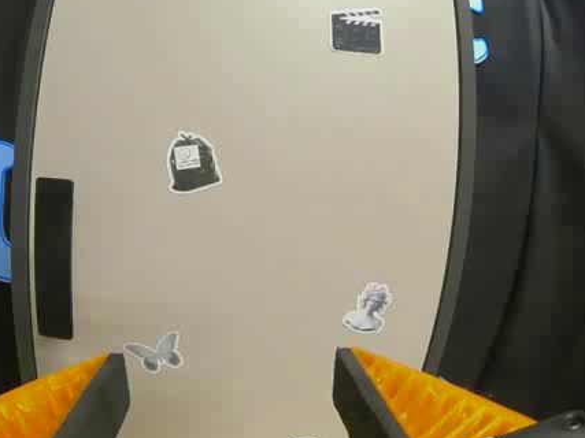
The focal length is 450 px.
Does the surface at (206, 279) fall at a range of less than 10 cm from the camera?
no
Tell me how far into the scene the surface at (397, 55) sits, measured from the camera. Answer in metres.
0.333 m
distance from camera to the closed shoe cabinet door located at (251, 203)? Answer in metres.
0.347 m
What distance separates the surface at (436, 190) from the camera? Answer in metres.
0.354 m
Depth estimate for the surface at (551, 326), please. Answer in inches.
33.2 in
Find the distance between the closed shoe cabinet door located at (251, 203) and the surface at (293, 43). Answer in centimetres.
14.9 cm
